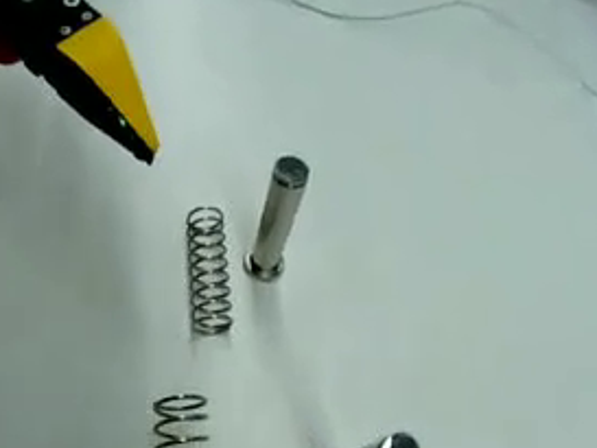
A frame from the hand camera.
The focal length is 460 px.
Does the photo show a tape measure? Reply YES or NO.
NO.
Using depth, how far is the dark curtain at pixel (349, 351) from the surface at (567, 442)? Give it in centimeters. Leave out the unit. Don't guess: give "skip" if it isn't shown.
skip
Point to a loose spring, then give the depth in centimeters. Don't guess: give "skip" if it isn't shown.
(208, 265), 18.6 centimetres
